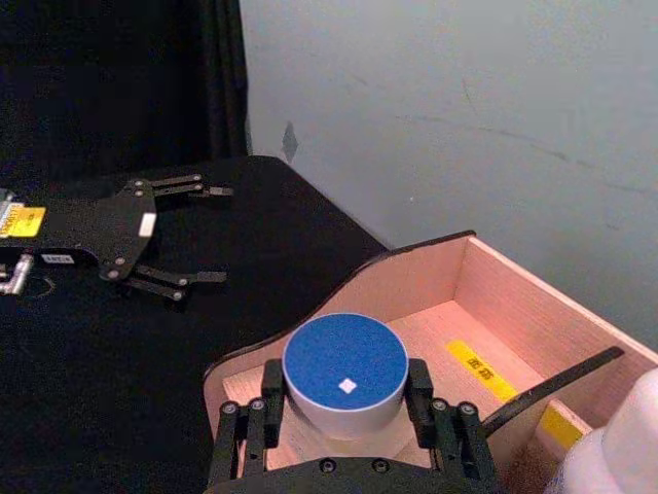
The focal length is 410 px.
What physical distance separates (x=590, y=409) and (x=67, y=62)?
87.8cm

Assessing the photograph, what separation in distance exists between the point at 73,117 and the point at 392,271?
2.477 ft

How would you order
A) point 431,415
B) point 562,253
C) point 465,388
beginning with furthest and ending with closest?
point 562,253 > point 465,388 > point 431,415

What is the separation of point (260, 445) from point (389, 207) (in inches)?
16.66

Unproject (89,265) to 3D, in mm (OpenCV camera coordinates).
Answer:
(-162, 12, 277)

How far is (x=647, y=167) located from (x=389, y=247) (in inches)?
12.36

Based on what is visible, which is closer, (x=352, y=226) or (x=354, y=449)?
(x=354, y=449)

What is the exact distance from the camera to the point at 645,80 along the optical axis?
0.244 m

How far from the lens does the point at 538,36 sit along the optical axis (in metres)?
0.295

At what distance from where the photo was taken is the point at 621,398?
0.199 m

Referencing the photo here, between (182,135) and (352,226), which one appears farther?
(182,135)

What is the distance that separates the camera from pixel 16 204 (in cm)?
27.4

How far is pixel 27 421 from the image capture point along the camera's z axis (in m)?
0.297

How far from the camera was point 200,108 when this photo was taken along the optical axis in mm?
872

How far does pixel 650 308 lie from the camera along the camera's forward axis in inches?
10.68

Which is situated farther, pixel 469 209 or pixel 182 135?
pixel 182 135

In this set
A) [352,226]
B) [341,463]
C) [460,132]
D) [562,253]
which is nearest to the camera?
[341,463]

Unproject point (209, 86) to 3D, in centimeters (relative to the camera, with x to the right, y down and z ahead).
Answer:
(-24.4, -33.5, 84.4)

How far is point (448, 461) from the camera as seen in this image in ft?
0.389

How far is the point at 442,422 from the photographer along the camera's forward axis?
132 mm

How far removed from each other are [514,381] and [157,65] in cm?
83.1

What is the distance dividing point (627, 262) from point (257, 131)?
0.771 m

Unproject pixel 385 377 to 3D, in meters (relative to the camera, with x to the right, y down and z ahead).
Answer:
(0.021, 0.047, 0.145)
